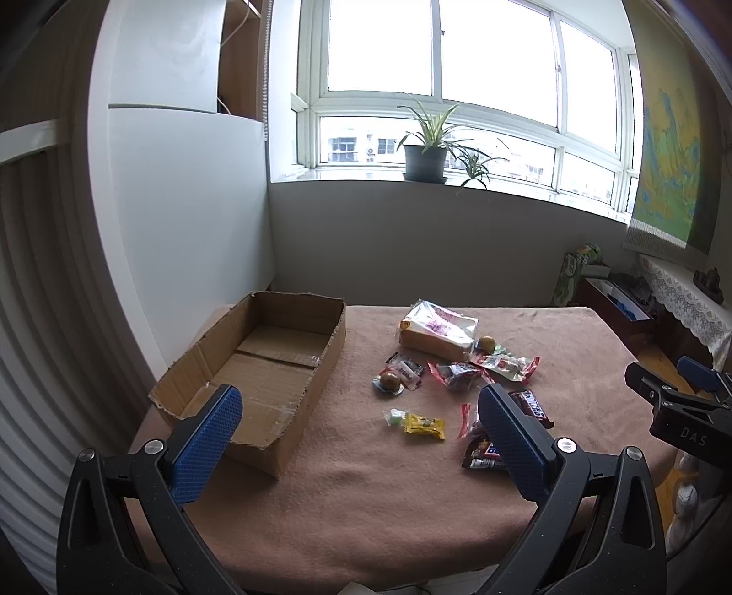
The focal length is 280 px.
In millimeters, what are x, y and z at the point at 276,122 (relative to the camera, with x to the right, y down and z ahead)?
(-279, -599, 762)

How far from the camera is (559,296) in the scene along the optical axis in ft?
3.122

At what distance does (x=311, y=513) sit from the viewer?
20.1 centimetres

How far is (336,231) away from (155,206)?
0.615m

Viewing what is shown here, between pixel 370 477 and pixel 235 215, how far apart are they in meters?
0.608

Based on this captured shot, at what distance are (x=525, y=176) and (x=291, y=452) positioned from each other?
75.27 inches

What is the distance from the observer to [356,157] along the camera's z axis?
4.779 ft

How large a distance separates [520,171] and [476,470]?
5.929 feet

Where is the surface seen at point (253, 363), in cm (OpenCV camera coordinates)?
(-15.2, 8.4, 37.4)

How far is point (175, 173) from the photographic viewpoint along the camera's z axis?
0.341 metres

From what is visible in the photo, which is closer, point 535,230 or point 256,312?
point 256,312

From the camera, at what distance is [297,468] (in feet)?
0.798

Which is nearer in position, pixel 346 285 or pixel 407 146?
pixel 407 146

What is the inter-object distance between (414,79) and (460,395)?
1633 mm

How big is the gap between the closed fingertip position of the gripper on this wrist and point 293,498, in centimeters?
18.1

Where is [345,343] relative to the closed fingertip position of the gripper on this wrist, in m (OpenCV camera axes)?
(-0.024, 0.026, 0.294)

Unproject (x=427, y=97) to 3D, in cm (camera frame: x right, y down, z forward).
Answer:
(36.8, -114.7, 122.7)

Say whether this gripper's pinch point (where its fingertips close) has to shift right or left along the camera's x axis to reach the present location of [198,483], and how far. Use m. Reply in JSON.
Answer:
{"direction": "left", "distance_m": 0.052}

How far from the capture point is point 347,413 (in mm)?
309

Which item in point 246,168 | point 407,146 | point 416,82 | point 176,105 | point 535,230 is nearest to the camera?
point 176,105

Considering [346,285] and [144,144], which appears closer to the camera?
[144,144]

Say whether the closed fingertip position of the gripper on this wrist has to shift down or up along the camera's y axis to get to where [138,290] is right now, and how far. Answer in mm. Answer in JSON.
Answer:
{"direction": "up", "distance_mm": 52}

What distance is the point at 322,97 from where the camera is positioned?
48.17 inches

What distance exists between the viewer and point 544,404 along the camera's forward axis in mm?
304

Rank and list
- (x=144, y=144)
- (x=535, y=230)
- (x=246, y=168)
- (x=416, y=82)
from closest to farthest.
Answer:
(x=144, y=144), (x=246, y=168), (x=535, y=230), (x=416, y=82)

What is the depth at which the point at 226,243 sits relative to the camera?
0.562 meters

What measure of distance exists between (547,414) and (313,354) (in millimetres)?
339
